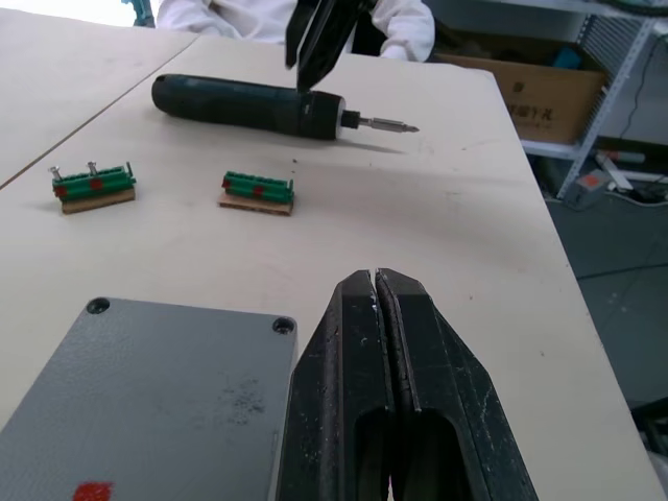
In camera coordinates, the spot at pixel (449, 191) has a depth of 32cm.
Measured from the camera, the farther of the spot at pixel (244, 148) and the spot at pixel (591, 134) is the spot at pixel (591, 134).
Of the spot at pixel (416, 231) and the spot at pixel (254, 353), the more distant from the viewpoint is the spot at pixel (416, 231).
